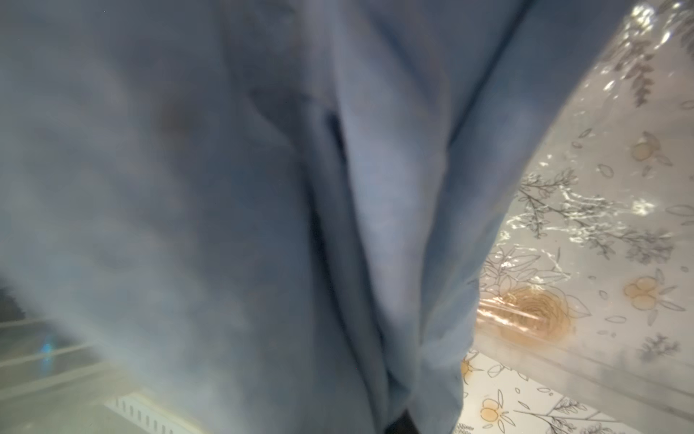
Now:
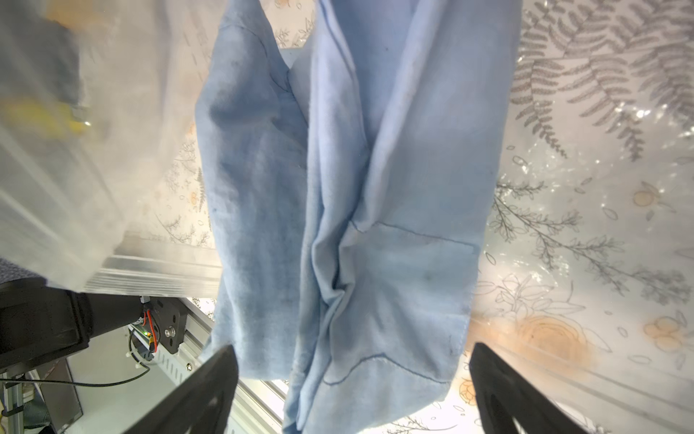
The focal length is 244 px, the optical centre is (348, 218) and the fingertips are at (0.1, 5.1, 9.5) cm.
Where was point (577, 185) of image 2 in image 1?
[574, 138]
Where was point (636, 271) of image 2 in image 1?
[625, 232]
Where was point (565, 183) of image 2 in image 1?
[563, 136]
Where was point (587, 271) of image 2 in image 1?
[575, 236]
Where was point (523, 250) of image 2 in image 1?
[510, 218]
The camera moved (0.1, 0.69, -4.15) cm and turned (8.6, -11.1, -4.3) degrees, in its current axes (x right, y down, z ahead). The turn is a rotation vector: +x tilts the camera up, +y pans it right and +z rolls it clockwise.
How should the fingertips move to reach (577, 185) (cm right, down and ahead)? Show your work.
In image 1: (574, 138)
Lens distortion: small
Without the rotation = (574, 138) rotated by (-8.6, 11.1, 4.3) degrees = (676, 185)
Shift in x = 676 - 577 = 99 px
Pixels from centre = 676 - 348 = 328 px
Depth = (focal length * move right - pixels from centre * move ahead) / shift = (244 * 0.1 - 328 * (-4.15)) / 99 = (24.4 - (-1361.2)) / 99 = 1385.6 / 99 = 14.0 cm
Right of the camera = (x - centre x) * depth / focal length = (577 - 348) * 14.0 / 244 = 13.1 cm
Down from the camera = (y - centre y) * depth / focal length = (185 - 218) * 14.0 / 244 = -1.9 cm
From the fingertips = (right, down, depth) - fingertips = (13.1, -1.9, 14.0) - (0.1, 5.1, 9.5) = (13.0, -7.0, 4.5) cm
Between the fingers? no
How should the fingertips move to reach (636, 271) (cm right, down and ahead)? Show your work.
In image 1: (625, 232)
Lens distortion: small
Without the rotation = (625, 232) rotated by (-8.6, 11.1, 4.3) degrees = (775, 311)
Shift in x = 775 - 636 = 139 px
Pixels from centre = 775 - 348 = 427 px
Depth = (focal length * move right - pixels from centre * move ahead) / shift = (244 * 0.1 - 427 * (-4.15)) / 139 = (24.4 - (-1772.05)) / 139 = 1796.45 / 139 = 12.9 cm
Right of the camera: about 15.3 cm
Down from the camera: about 2.6 cm
From the fingertips = (right, down, depth) - fingertips = (15.3, 2.6, 12.9) - (0.1, 5.1, 9.5) = (15.2, -2.5, 3.4) cm
Between the fingers? no
